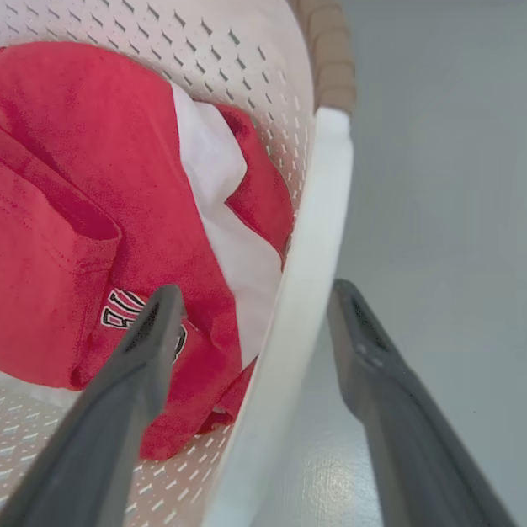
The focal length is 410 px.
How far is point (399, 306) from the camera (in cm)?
24.5
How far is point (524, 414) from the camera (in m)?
0.225
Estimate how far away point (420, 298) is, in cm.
24.3
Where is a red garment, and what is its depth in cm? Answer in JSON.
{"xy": [50, 225], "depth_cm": 17.9}
